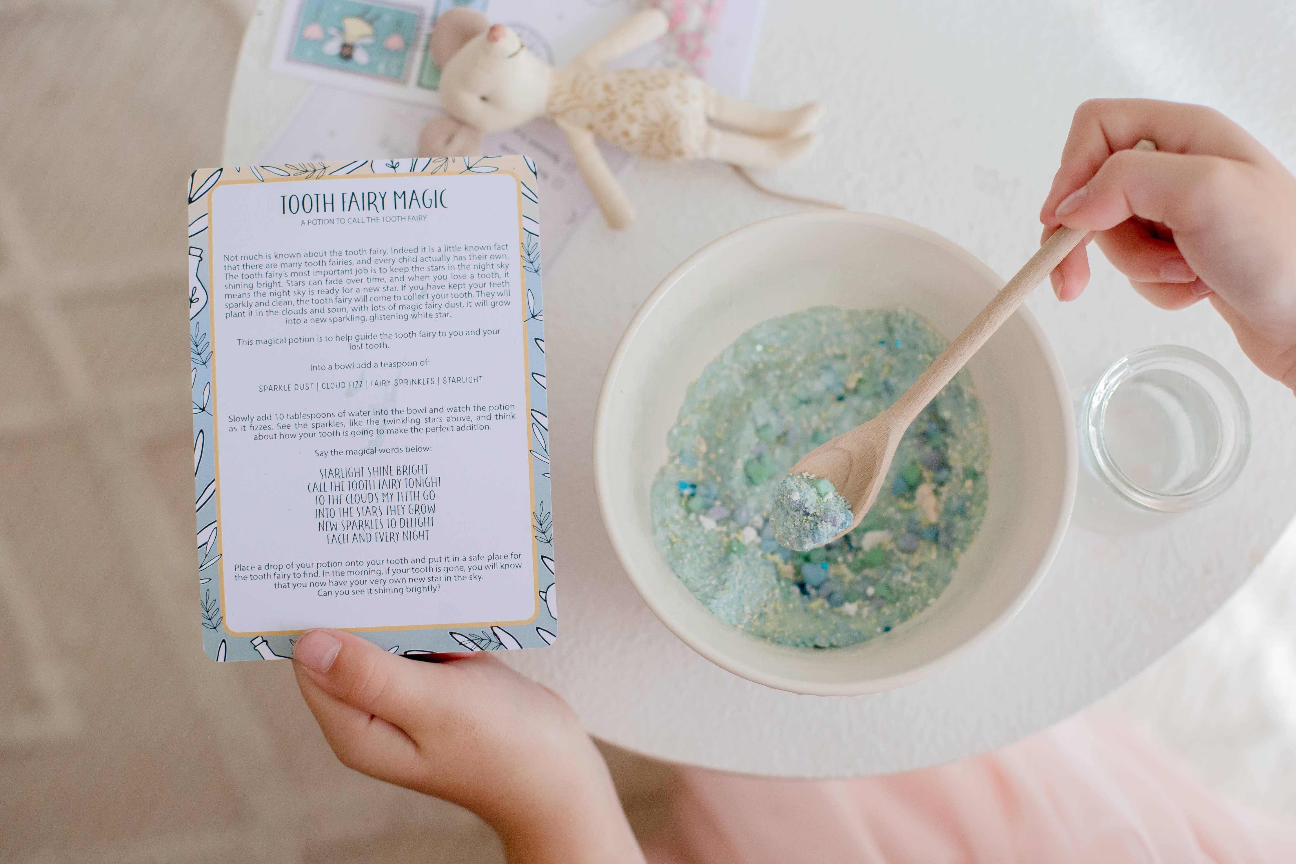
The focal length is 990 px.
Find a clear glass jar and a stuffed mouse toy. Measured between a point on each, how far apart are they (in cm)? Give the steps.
Clear glass jar: at (1164, 430), depth ≈ 50.0 cm
Stuffed mouse toy: at (598, 105), depth ≈ 48.9 cm
Difference across the image ≈ 32.7 cm
Depth difference = 50.0 - 48.9 = 1.1 cm
Distance = sqrt(difference across the image^2 + depth difference^2) = sqrt(32.7^2 + 1.1^2) = 32.7 cm
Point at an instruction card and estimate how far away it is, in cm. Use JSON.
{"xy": [368, 404], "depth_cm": 40.1}
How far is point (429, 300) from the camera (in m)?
0.40
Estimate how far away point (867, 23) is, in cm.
51.2
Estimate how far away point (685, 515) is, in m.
0.48
